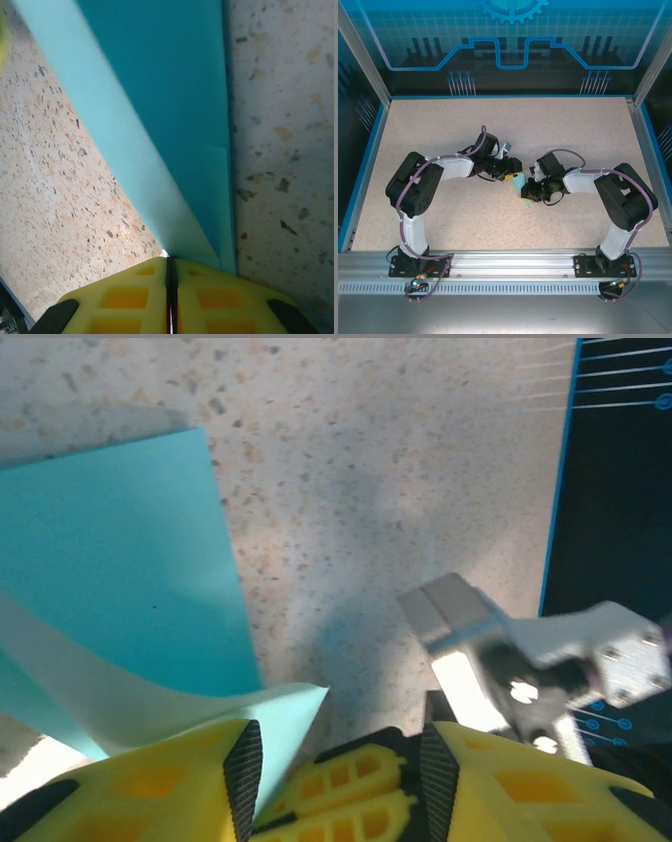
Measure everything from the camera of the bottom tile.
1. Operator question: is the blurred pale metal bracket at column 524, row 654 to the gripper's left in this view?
no
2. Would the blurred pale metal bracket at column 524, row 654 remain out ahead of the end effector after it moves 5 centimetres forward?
no
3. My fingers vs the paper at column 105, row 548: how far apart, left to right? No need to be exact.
It's 5 centimetres left.
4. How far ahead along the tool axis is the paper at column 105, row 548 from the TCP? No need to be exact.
The paper at column 105, row 548: 2 centimetres.
